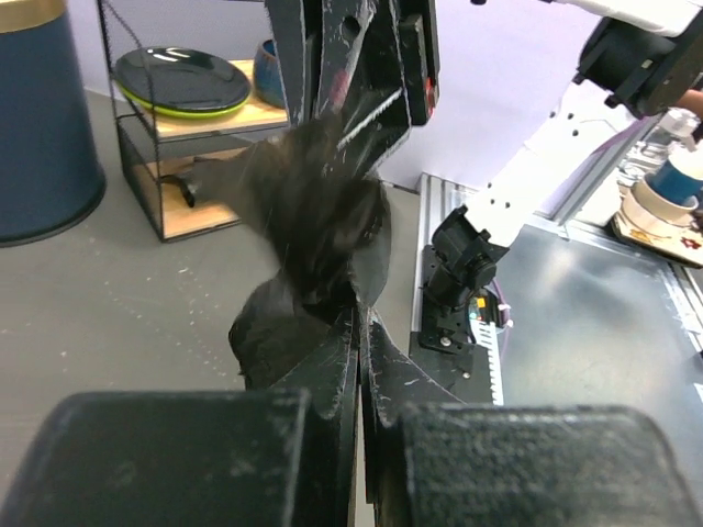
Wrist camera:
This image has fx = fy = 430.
So how far is the spot at pixel x=449, y=35 from the spot at pixel x=267, y=66, in meters? Number only. Answer: 0.322
Is the spot at pixel x=483, y=81 set back farther from the camera than the spot at pixel x=355, y=131? Answer: yes
distance camera the spot at pixel x=177, y=67
Report lengths in meters. Number only. Answer: 0.503
Given the spot at pixel x=449, y=35 and the spot at pixel x=478, y=210, return the one closer to the camera. Answer: spot at pixel x=478, y=210
what's the real distance the spot at pixel x=478, y=210 to the spot at pixel x=355, y=131
Report lengths in meters. Number only. Answer: 0.361
Report the depth value at the spot at pixel x=267, y=66. Report lengths in meters. Number only. Answer: 0.526
So how far away from us is the spot at pixel x=130, y=83 in this picture, in meters? Number only. Answer: 0.464
